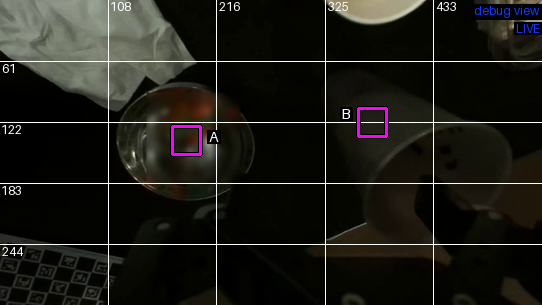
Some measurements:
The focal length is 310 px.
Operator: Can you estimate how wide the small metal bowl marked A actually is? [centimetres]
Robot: roughly 11.8 centimetres
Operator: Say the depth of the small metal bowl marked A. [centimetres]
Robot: roughly 31.6 centimetres
